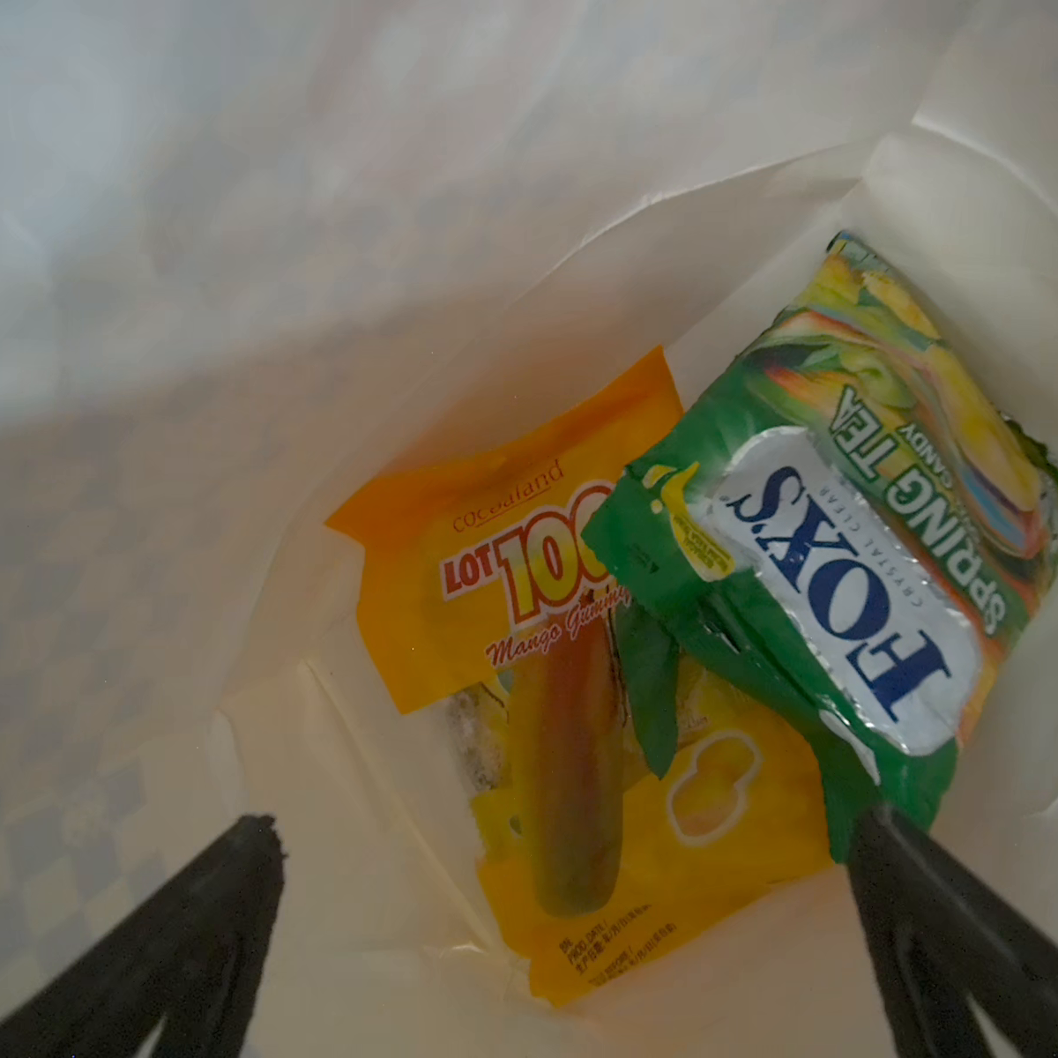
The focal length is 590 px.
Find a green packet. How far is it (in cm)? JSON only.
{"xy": [844, 523], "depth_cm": 16.0}
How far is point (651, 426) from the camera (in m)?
0.190
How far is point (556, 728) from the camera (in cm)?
18.0
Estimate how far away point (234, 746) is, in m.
0.190
